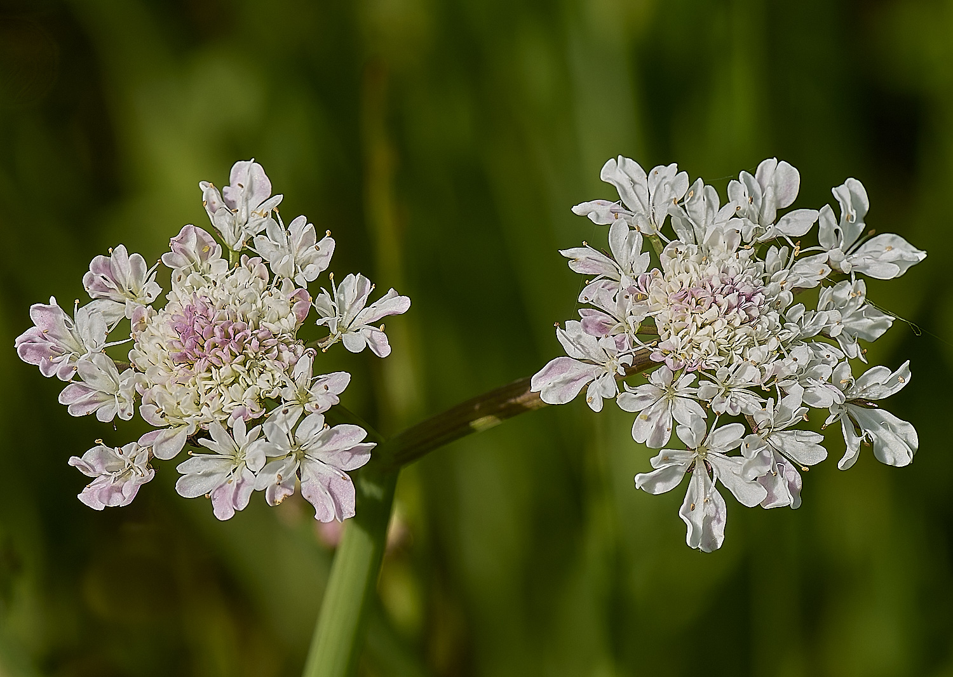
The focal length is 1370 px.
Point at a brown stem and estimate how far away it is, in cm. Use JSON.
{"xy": [478, 415], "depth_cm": 8.9}
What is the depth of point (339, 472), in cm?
8.6
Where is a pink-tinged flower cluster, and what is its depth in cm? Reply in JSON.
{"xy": [218, 357], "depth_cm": 9.0}
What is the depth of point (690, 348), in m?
0.091
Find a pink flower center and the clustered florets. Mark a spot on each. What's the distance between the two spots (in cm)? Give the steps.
Pink flower center: at (215, 336), depth ≈ 9.0 cm
Clustered florets: at (732, 331), depth ≈ 9.2 cm
Offset across the image ≈ 3.5 cm
Depth offset = 9.2 − 9.0 = 0.2 cm
Distance = √(offset across the image² + depth offset²) = √(3.5² + 0.2²) = 3.5 cm
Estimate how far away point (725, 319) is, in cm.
9.2
